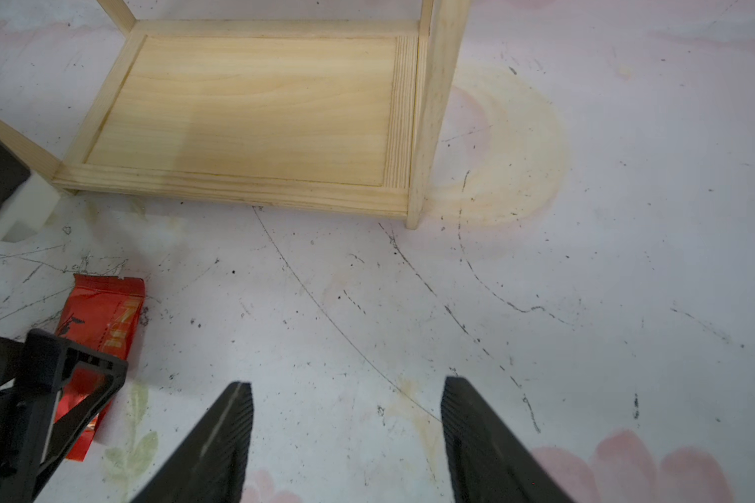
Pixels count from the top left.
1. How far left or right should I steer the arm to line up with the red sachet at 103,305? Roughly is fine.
Around 17cm to the left.
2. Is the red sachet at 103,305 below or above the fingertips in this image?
In the image, the red sachet at 103,305 is above the fingertips.
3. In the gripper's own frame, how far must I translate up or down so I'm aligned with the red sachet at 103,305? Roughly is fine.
It's 8cm down.
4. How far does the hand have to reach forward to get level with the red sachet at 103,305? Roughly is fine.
Estimated 12cm.
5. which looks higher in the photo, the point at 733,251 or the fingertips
In the photo, the point at 733,251 appears higher than the fingertips.
